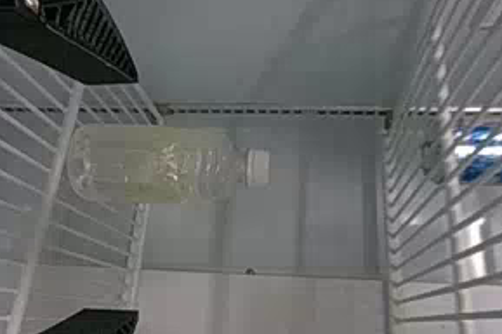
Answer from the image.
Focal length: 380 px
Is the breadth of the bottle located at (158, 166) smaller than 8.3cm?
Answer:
yes
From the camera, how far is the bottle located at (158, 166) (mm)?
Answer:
280mm
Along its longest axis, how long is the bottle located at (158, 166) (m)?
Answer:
0.152m
